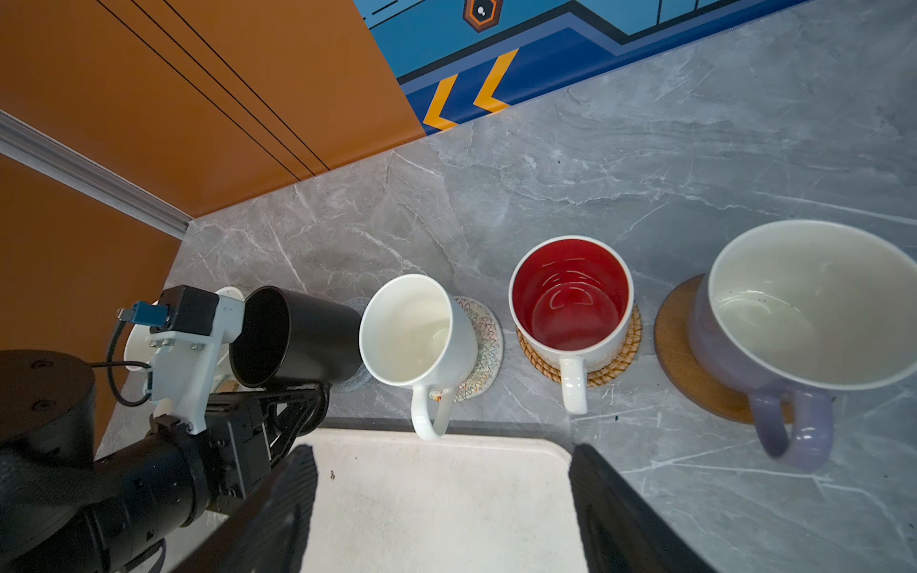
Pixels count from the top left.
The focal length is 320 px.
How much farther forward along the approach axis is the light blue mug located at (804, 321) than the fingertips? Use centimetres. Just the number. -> 12.2
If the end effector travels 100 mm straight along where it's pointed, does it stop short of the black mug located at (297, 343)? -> yes
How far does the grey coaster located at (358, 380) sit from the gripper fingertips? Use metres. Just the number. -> 0.299
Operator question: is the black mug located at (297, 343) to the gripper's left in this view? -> yes
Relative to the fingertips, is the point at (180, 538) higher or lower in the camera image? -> lower
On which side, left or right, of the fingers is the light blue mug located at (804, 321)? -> right
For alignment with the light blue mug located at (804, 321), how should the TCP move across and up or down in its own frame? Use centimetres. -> right: 25.0, down: 3.8
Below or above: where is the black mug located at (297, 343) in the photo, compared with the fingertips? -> above
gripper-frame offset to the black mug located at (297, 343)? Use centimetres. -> left: 12.5, down: 8.3, forward: 16.2
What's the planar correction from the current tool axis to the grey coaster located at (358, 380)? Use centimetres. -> left: 9.9, down: 17.8
